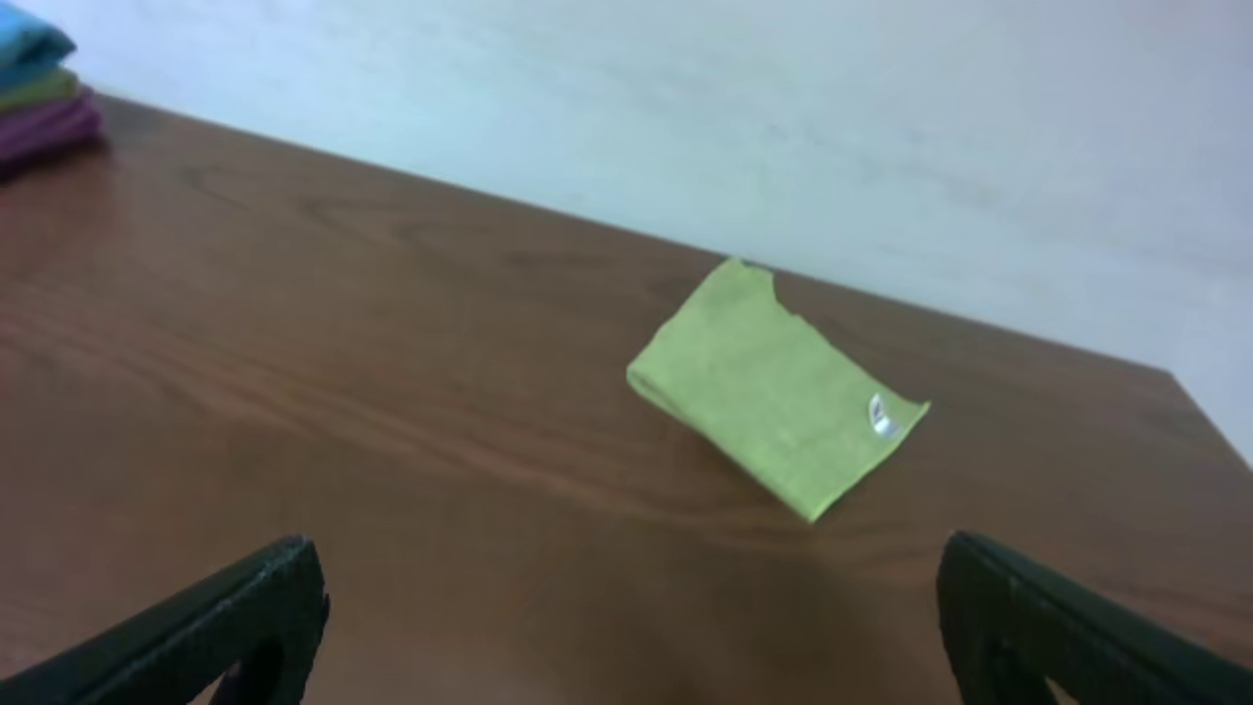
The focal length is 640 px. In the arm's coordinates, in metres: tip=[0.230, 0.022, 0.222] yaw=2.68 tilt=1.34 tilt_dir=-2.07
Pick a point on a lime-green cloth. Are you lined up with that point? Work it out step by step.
Lime-green cloth: at (737, 369)
Where the gripper would land if lowered straight down: below the image
Offset right in the image ≈ 0.127 m
Offset up in the image ≈ 0.329 m
Image right, in the arm's axes = (cos(yaw), sin(yaw)) = (cos(2.68), sin(2.68)) = (-0.895, 0.445)
Image up, in the arm's axes = (-sin(yaw), cos(yaw)) = (-0.445, -0.895)
Move = offset right · image right + offset up · image up = 0.127 · (-0.895, 0.445) + 0.329 · (-0.445, -0.895) = (-0.260, -0.238) m
New position = tip + move = (0.230, 0.022) + (-0.260, -0.238) = (-0.030, -0.216) m
Distance to move = √((-0.260)² + (-0.238)²) = 0.352 m
Lined up (within 0.02 m)? 0.352 ≥ 0.02, so no
